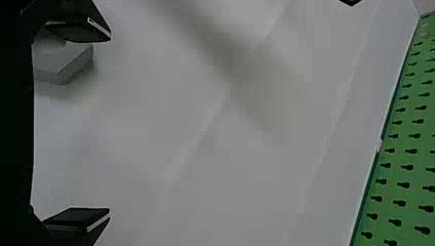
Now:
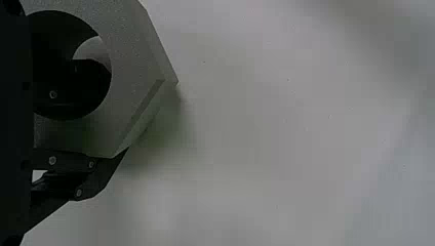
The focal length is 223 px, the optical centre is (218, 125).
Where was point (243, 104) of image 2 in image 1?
[139, 88]
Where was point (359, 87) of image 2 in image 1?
[203, 81]
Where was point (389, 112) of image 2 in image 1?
[216, 94]
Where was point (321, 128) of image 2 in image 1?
[182, 102]
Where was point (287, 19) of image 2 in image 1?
[165, 40]
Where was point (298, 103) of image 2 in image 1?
[170, 88]
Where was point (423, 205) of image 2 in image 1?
[228, 138]
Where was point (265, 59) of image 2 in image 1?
[152, 63]
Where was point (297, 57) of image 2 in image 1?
[170, 63]
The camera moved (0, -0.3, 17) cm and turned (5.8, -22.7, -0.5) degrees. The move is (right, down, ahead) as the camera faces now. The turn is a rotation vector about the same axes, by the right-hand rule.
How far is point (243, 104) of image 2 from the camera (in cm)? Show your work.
In image 1: (139, 88)
Lens distortion: small
Corrected for the turn = (139, 88) rotated by (-5.8, 22.7, 0.5) degrees = (231, 112)
Shift in x = 231 − 243 = -12 px
Pixels from centre = 231 − 218 = 13 px
Depth = (focal length × move right − pixels from centre × move ahead) ÷ shift = (223 × 0 − 13 × 17) ÷ (-12) = (0 − 221) ÷ (-12) = -221 ÷ (-12) = 18.4 cm
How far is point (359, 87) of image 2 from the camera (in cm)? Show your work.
In image 1: (203, 81)
Lens distortion: small
Corrected for the turn = (203, 81) rotated by (-5.8, 22.7, 0.5) degrees = (294, 103)
Shift in x = 294 − 359 = -65 px
Pixels from centre = 294 − 218 = 76 px
Depth = (focal length × move right − pixels from centre × move ahead) ÷ shift = (223 × 0 − 76 × 17) ÷ (-65) = (0 − 1292) ÷ (-65) = -1292 ÷ (-65) = 19.9 cm
